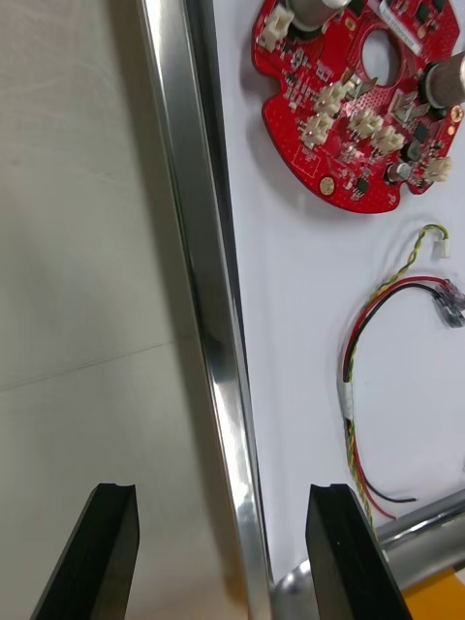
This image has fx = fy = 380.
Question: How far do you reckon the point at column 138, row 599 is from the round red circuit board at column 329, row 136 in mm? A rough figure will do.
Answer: 233 millimeters

